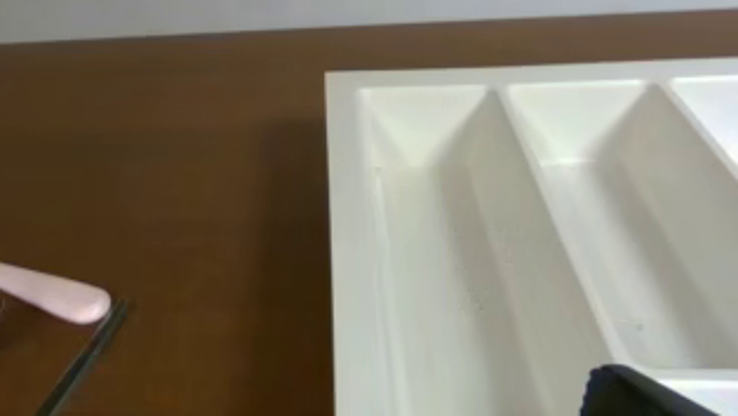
In this image, the depth of pixel column 722, row 259 is roughly 36 cm.
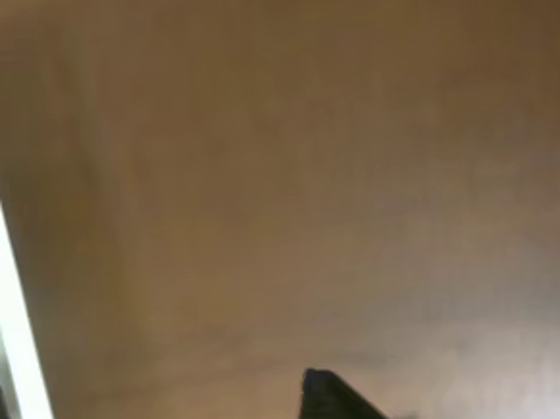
In this image, the depth of pixel column 331, row 148 is roughly 39 cm.
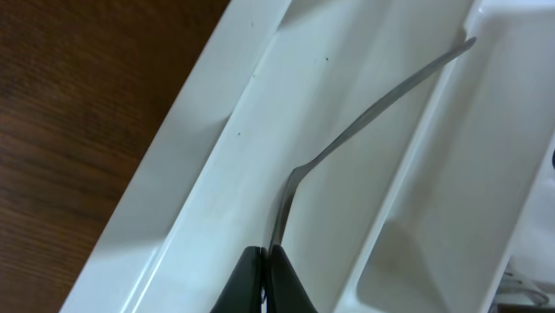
In this image, the depth of pixel column 374, row 307 is roughly 14 cm.
